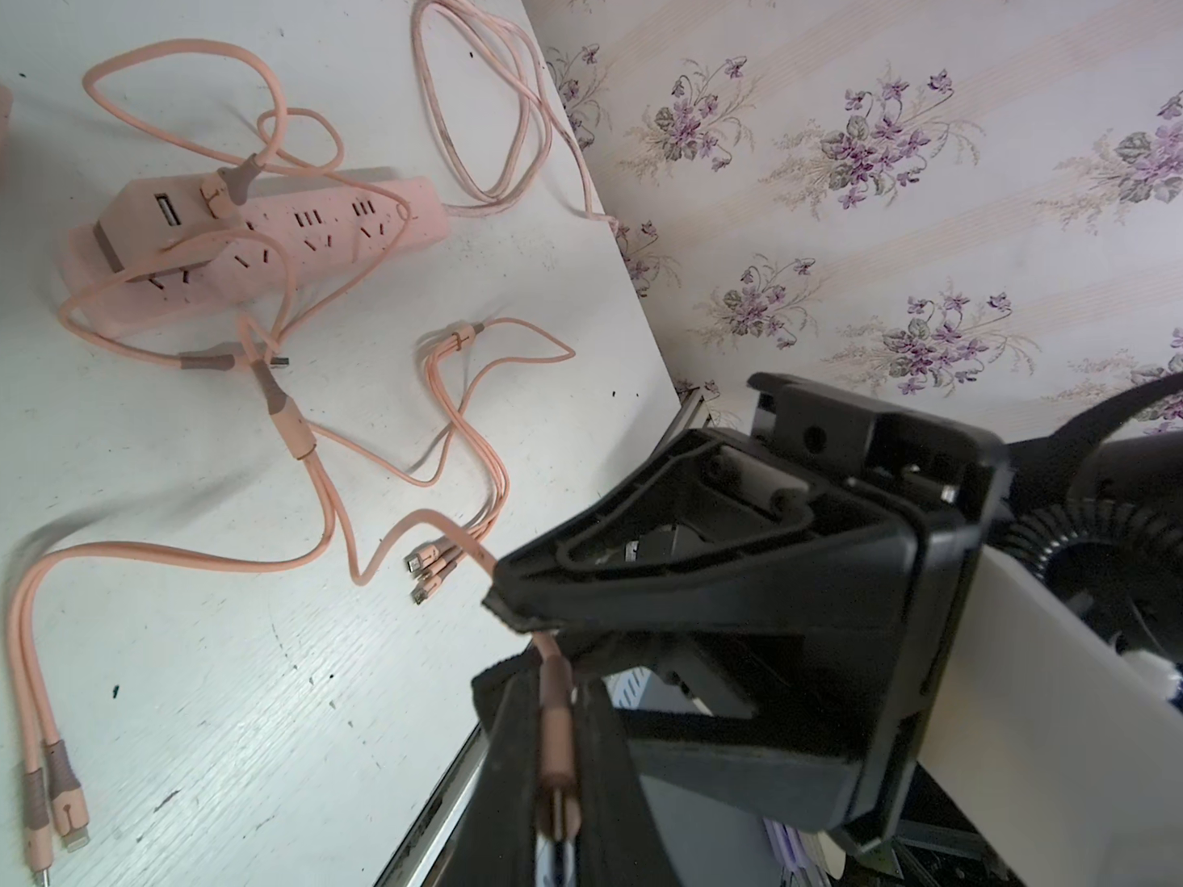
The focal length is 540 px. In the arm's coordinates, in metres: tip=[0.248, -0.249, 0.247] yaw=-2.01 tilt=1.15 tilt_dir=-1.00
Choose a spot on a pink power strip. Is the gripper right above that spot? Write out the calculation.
Pink power strip: pixel (335, 226)
Where the gripper would land: (139, 673)
Gap right in the picture ≈ 0.032 m
Gap up in the picture ≈ 0.230 m
Picture right, in the arm's axes = (cos(yaw), sin(yaw)) = (cos(-2.01), sin(-2.01)) = (-0.425, -0.905)
Picture up, in the arm's axes = (-sin(yaw), cos(yaw)) = (0.905, -0.425)
Move = gap right × picture right + gap up × picture up = 0.032 × (-0.425, -0.905) + 0.230 × (0.905, -0.425) = (0.195, -0.127) m
New position = tip + move = (0.248, -0.249) + (0.195, -0.127) = (0.443, -0.376) m
Length of the move = √(0.195² + (-0.127)²) = 0.233 m
Lined up (within 0.02 m)? 0.233 ≥ 0.02, so no
